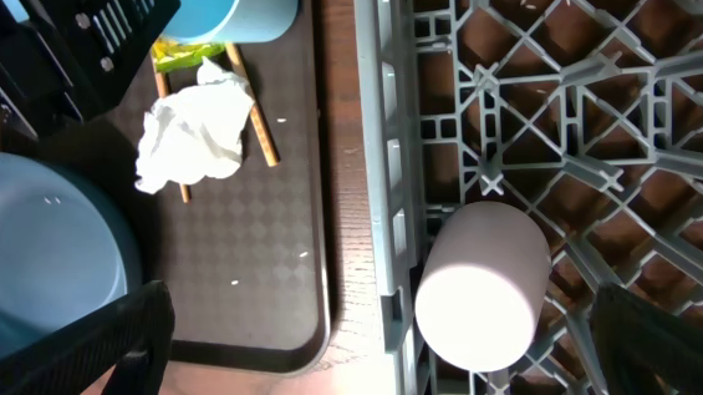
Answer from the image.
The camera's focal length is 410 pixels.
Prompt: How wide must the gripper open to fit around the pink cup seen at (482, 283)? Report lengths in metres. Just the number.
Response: 0.059

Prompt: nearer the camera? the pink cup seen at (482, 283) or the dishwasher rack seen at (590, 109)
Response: pink cup

